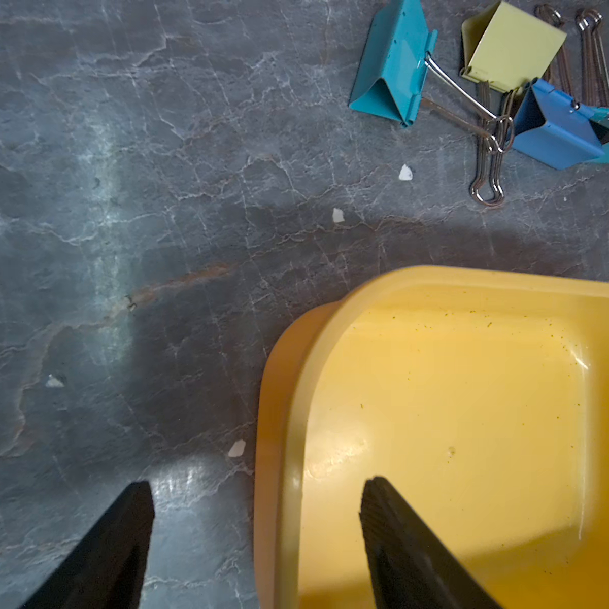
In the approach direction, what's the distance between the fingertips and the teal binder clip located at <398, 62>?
5.2 in or so.
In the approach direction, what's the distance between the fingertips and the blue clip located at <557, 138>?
5.9 in or so.
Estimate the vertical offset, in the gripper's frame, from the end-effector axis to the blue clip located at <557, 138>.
The gripper's vertical error to the blue clip located at <557, 138>, expressed in its own frame, is 3.1 in up.
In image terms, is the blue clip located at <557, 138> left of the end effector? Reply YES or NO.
NO.
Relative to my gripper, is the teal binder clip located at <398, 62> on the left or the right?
Going by the photo, right.
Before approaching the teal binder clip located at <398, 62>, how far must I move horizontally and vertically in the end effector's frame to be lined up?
The gripper should go 2.6 in to the right and 4.3 in up.
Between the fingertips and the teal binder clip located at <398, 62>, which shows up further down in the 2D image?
In the 2D image, the fingertips appear further down.
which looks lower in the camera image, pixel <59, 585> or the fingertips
In the camera image, pixel <59, 585> appears lower than the fingertips.
